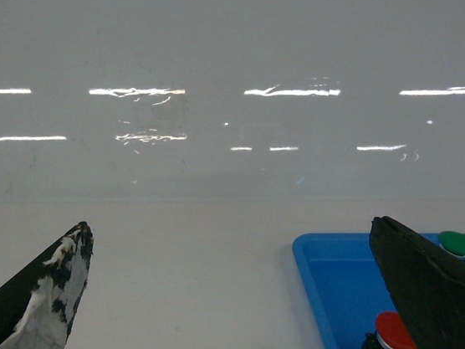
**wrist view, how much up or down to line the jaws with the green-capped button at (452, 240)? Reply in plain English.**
Roughly 216 mm down.

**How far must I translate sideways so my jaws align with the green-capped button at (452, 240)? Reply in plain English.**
284 mm to the right or so.

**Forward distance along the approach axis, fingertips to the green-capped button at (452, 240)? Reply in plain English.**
217 mm along the approach axis.

